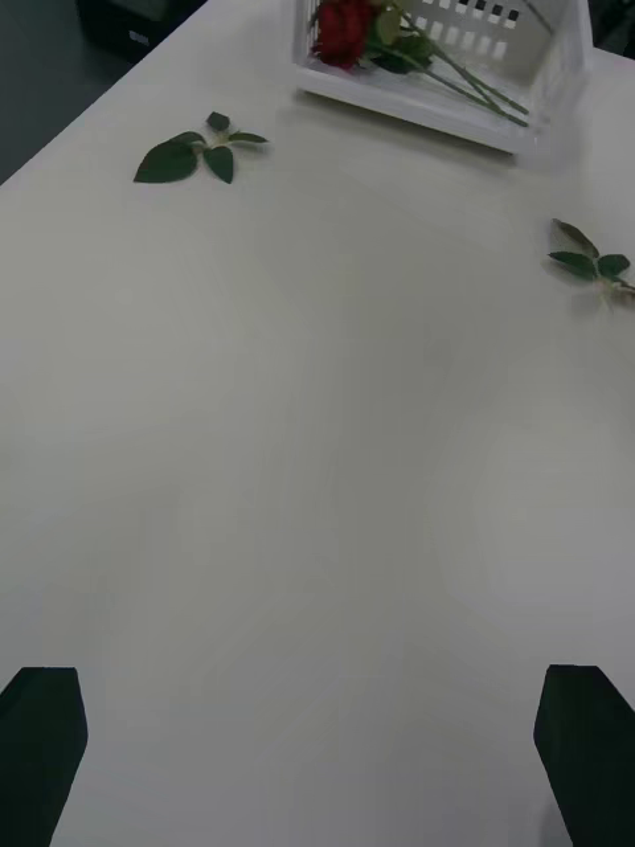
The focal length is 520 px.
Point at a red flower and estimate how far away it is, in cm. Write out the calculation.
Pixel: (344, 29)
Opposite edges: (317, 29), (368, 35)
Span in the image = sqrt((368 - 317)^2 + (35 - 29)^2) = 51 px
True span ≈ 6.8 cm
Distance = focal length * true span / span in the image = 520 * 6.8 / 51 = 69.3 cm
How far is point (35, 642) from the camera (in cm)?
30.7
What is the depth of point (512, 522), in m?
0.400
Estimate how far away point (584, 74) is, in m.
0.583
